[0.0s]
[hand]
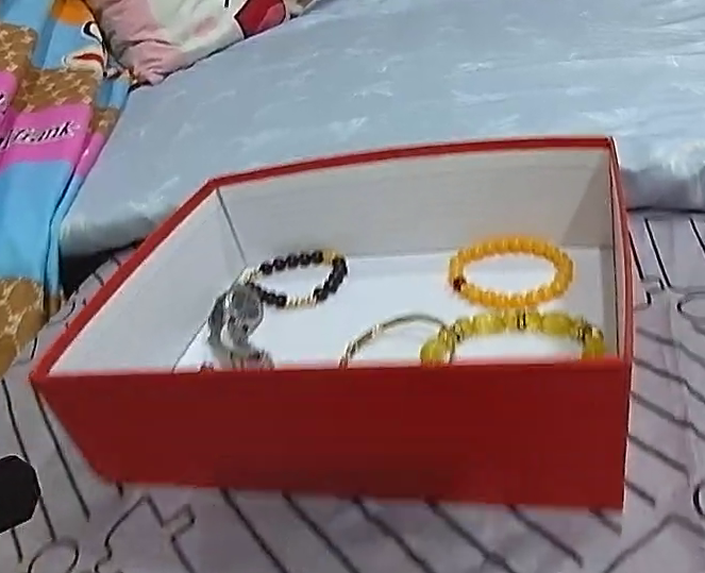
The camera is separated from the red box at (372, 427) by 206 mm.
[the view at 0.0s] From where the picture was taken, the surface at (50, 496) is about 279 mm away.
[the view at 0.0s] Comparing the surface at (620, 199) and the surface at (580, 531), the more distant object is the surface at (620, 199).
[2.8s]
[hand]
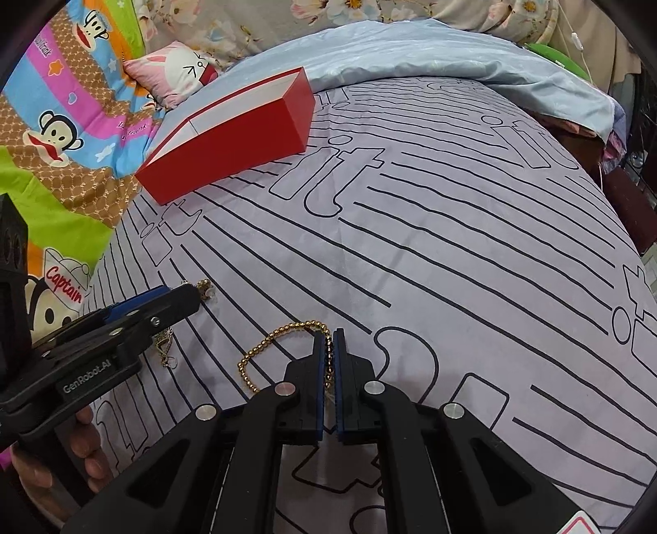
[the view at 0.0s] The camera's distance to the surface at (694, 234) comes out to 334 mm.
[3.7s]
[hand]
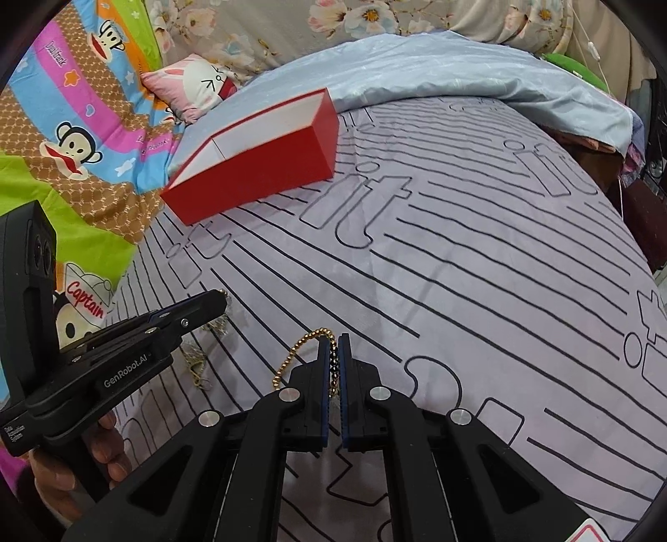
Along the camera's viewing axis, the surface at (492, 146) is 218 mm out.
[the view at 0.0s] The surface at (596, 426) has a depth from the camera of 180 mm.
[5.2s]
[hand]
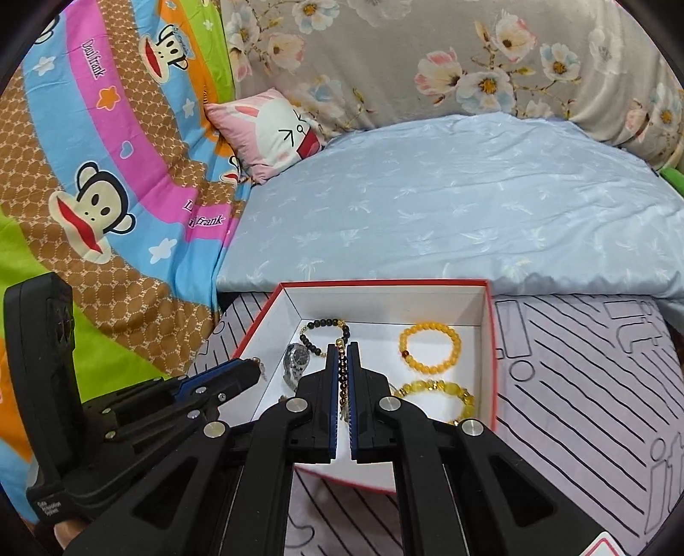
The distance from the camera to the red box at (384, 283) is 260 mm.
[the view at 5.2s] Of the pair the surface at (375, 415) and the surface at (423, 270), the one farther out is the surface at (423, 270).
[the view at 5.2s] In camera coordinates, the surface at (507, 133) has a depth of 591 mm.
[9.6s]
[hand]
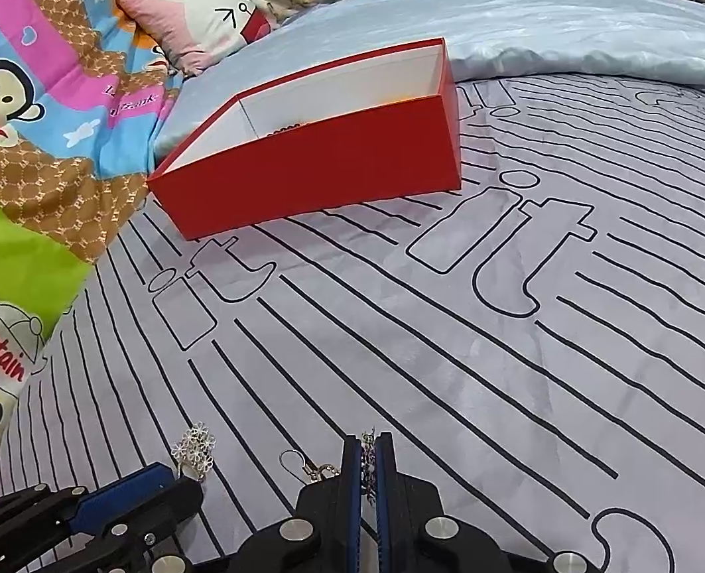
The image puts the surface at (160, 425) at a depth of 200 mm.
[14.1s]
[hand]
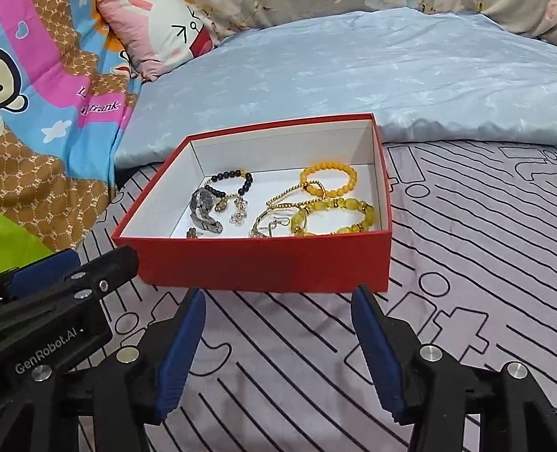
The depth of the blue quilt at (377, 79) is 462 mm.
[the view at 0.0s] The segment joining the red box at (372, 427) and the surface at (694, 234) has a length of 236 mm.
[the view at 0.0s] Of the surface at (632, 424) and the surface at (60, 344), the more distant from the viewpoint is the surface at (60, 344).
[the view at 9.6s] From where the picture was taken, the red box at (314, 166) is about 259 mm away.
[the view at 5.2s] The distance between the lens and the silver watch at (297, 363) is 284 mm.
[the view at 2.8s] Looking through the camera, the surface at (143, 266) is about 230 mm away.
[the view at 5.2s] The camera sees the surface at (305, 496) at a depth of 176 mm.
